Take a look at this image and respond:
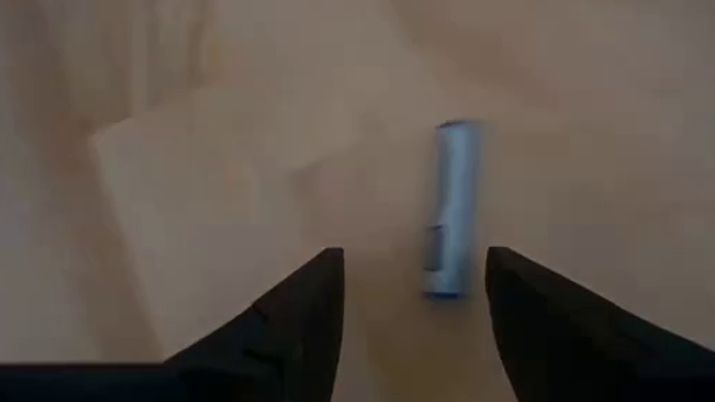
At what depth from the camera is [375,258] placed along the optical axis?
0.114 meters

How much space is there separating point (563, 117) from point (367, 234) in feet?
0.198

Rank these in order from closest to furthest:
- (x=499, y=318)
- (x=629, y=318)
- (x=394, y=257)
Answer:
1. (x=629, y=318)
2. (x=499, y=318)
3. (x=394, y=257)

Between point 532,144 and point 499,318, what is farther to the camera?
point 532,144

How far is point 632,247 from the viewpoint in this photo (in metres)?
0.111

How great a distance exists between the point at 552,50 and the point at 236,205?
0.095m

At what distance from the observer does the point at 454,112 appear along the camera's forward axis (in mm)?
120

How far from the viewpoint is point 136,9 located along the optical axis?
13.2cm

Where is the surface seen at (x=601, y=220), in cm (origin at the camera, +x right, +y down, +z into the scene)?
(6.1, 0.5, 11.3)

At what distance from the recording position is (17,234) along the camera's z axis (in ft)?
0.398

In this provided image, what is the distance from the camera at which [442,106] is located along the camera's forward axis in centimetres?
12.1

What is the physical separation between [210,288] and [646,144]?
0.386 feet

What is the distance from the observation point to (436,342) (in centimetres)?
11.0

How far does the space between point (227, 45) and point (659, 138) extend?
0.390 feet

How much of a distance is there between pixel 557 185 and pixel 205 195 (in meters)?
0.091

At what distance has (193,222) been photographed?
4.68 inches

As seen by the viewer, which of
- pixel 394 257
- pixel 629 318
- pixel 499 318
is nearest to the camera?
pixel 629 318

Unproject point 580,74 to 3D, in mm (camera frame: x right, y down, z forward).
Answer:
(60, -34, 120)

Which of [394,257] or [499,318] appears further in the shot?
[394,257]

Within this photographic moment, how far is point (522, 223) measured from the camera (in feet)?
0.374

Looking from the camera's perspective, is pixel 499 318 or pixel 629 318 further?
pixel 499 318

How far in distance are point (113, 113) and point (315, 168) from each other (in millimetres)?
59

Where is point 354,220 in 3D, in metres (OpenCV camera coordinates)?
(-0.001, 0.005, 0.117)
